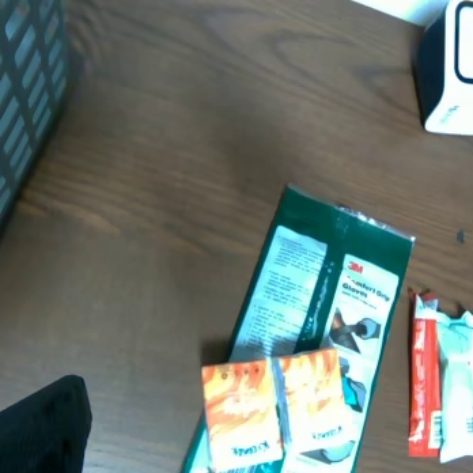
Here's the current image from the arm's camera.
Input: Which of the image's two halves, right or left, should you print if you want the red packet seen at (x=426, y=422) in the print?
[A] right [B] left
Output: A
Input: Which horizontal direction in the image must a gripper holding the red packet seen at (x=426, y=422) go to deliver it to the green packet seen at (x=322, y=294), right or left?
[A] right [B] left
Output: B
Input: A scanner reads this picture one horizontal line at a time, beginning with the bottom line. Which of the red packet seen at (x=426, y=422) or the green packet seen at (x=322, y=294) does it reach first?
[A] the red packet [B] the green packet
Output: A
